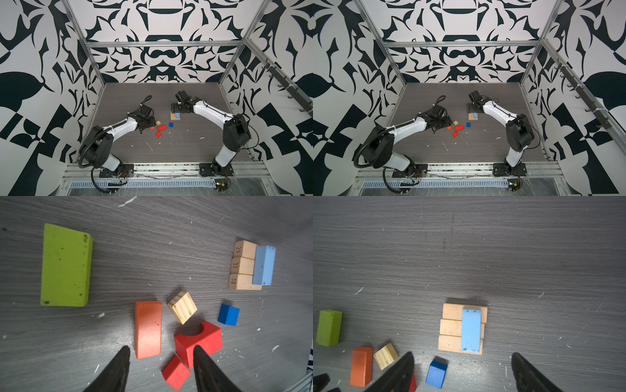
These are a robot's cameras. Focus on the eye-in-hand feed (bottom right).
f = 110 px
* **distance from fingertips to the light blue block near (471,330) (millimeters):** 73
